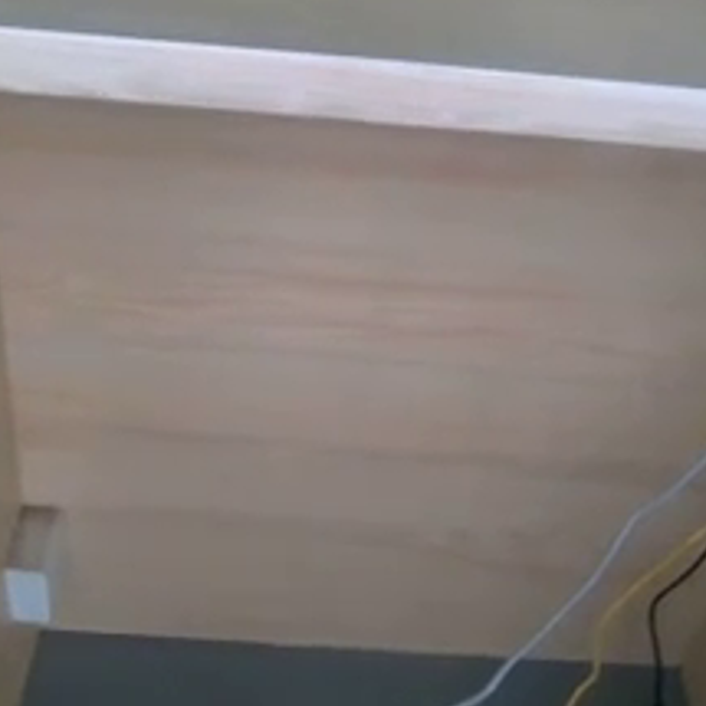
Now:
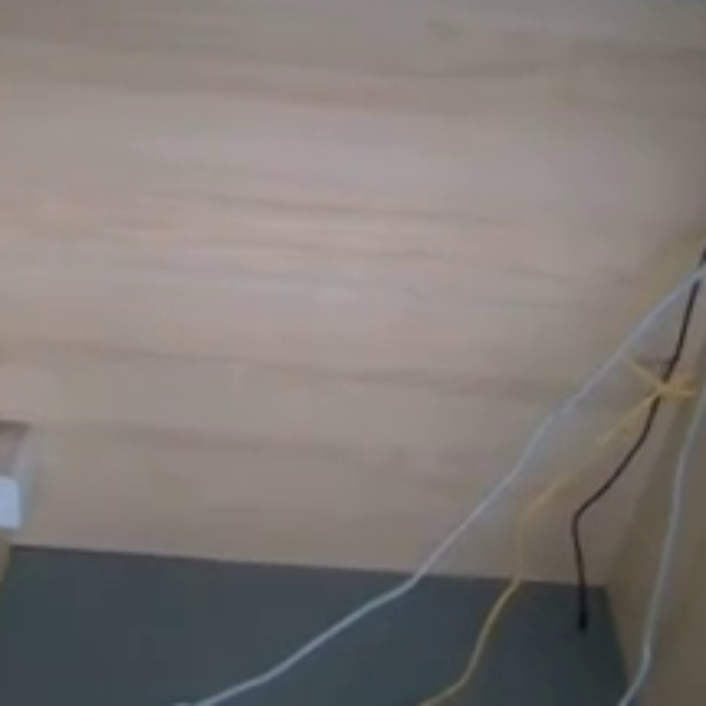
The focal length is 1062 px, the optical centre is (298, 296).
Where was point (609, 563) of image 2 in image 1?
[685, 649]
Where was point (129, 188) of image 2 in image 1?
[173, 267]
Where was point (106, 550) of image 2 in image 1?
[143, 634]
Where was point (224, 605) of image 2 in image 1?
[272, 697]
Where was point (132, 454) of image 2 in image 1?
[172, 538]
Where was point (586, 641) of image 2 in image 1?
out of view
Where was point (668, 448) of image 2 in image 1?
out of view
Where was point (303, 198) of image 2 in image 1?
[365, 276]
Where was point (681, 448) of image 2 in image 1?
out of view
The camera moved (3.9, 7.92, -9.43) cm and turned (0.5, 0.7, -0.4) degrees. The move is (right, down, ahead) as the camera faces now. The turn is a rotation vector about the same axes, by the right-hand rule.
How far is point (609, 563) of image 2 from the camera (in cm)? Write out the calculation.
Same point in image 1: (685, 649)
Lens distortion: small
With the camera's turn undone = (685, 649) rotated by (-0.5, -0.7, 0.4) degrees = (669, 660)
Disparity in y = 660 - 563 = 97 px
Pixels from centre = 660 - 296 = 364 px
Depth = (focal length * move down - pixels from centre * move ahead) / disparity = (1062 * 7.92 - 364 * (-9.43)) / 97 = (8411.04 - (-3432.52)) / 97 = 11843.56 / 97 = 122.1 cm
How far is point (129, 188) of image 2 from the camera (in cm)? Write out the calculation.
Same point in image 1: (173, 267)
Lens distortion: small
With the camera's turn undone = (173, 267) rotated by (-0.5, -0.7, 0.4) degrees = (160, 275)
Disparity in y = 275 - 188 = 87 px
Pixels from centre = 275 - 296 = -21 px
Depth = (focal length * move down - pixels from centre * move ahead) / disparity = (1062 * 7.92 - (-21) * (-9.43)) / 87 = (8411.04 - 198.03) / 87 = 8213.01 / 87 = 94.4 cm
